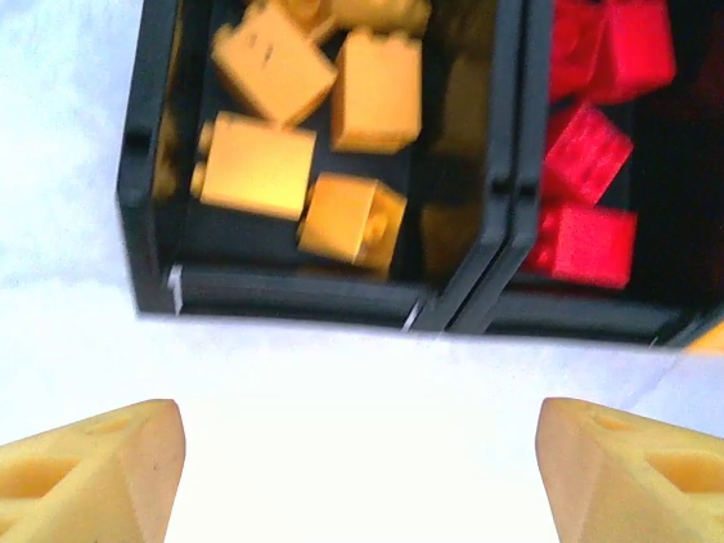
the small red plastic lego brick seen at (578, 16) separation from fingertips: 20.3 cm.
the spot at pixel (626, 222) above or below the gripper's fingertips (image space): Above.
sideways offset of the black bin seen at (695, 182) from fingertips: 15.2 cm right.
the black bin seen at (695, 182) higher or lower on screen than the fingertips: Higher.
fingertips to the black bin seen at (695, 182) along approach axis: 14.4 cm.
